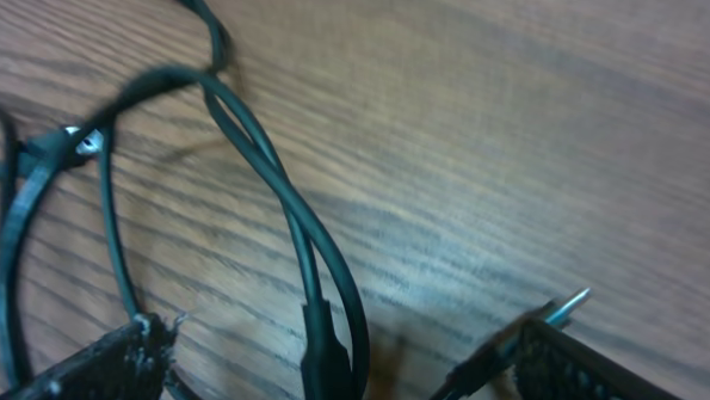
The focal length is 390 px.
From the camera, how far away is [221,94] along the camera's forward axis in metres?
0.155

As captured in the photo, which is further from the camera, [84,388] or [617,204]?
[617,204]

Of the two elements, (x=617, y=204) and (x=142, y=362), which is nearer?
(x=142, y=362)

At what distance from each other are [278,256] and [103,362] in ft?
0.232

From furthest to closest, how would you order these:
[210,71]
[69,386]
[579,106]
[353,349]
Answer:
[210,71] > [579,106] > [353,349] > [69,386]

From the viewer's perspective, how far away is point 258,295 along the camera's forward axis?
0.432 ft

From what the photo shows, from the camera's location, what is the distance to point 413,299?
12.7cm

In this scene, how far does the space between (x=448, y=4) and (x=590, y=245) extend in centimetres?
11.7

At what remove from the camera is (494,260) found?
0.421 ft

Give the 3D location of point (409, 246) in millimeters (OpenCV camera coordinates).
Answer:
(19, 16, 133)

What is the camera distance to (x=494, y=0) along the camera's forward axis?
0.170 meters

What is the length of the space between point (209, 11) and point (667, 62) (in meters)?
0.198

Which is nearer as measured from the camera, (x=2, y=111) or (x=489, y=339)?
(x=489, y=339)

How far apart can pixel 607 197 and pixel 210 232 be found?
0.140 m

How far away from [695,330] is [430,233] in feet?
0.267

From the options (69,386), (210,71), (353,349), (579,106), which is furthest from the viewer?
(210,71)

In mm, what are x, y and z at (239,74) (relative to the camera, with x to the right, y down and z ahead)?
(-51, -55, 168)

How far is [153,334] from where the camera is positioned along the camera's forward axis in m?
0.083

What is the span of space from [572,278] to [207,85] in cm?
15.4

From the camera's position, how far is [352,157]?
148 mm

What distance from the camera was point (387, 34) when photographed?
0.169m

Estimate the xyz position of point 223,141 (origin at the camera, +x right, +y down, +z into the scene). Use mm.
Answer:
(-53, -24, 156)

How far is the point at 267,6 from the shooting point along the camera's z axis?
182mm
